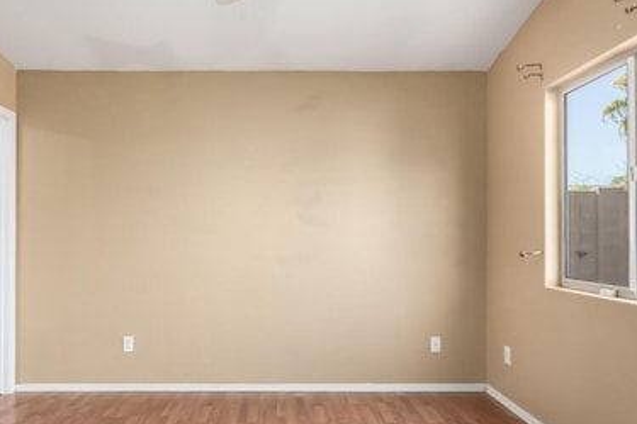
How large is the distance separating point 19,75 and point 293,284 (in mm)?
2560

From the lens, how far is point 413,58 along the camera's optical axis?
14.4ft

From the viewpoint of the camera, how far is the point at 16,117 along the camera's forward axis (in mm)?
4372

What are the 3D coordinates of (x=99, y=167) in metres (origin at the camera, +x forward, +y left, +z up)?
(4.41, 1.62, 0.33)

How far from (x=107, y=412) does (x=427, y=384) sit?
2258 mm

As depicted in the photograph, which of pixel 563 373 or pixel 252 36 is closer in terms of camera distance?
pixel 563 373

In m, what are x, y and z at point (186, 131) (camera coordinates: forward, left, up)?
(4.46, 0.99, 0.60)

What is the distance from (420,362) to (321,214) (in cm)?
131

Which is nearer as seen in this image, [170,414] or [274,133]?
[170,414]

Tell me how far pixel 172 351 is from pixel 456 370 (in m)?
2.09

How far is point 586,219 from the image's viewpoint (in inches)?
132

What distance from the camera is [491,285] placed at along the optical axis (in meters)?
4.48

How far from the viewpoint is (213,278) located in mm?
4426

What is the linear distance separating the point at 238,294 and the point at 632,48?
290 centimetres

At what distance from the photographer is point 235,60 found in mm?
4347

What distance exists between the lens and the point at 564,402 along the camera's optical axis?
330 cm

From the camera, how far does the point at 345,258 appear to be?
4490 mm

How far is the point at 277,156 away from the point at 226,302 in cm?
114

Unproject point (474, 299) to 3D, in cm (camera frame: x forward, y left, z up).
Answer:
(455, -115, -65)

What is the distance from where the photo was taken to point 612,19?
2.91 m

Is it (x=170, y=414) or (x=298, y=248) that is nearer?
(x=170, y=414)
